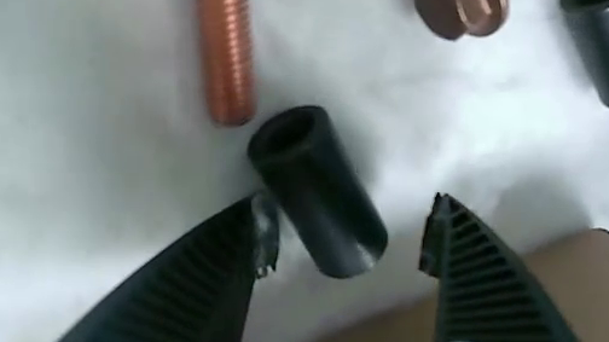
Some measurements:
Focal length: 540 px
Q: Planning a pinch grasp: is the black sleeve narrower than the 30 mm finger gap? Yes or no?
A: Yes
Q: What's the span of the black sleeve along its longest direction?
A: Approximately 40 mm
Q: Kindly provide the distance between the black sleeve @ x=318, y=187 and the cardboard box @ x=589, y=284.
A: Approximately 87 mm
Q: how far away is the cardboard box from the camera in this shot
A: Approximately 146 mm
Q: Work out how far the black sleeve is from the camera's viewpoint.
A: Approximately 111 mm
